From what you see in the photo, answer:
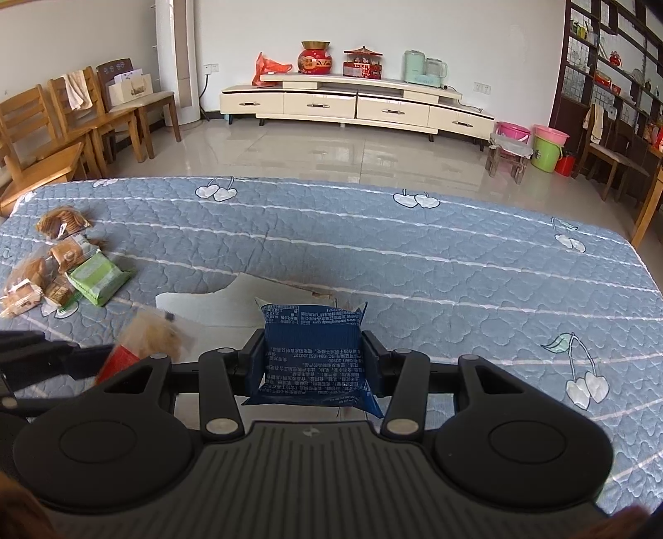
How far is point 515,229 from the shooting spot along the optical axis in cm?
36.9

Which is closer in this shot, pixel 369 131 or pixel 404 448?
pixel 404 448

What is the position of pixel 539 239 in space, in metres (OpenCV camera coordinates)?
(0.317, -0.031, 0.354)

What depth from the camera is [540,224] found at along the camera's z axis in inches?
15.11

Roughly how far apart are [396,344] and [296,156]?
69.25 inches

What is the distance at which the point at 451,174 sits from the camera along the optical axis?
1724 mm

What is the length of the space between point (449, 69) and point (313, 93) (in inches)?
42.59

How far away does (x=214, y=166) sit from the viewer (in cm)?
169.7

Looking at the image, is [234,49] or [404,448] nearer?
[404,448]

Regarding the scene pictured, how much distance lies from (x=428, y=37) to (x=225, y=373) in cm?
254.7

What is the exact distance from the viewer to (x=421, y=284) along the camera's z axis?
0.952ft

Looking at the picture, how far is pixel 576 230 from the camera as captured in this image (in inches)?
14.96

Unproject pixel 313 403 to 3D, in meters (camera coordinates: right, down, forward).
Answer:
(-0.001, 0.055, 0.111)

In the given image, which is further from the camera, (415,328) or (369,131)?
(369,131)

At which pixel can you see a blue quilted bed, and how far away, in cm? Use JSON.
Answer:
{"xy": [414, 257], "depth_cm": 32.2}

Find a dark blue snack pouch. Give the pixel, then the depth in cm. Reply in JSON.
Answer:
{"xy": [313, 357], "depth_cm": 11.6}

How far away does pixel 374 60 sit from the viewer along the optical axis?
1932 mm

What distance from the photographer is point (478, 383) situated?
2.69 inches

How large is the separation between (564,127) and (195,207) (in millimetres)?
2930
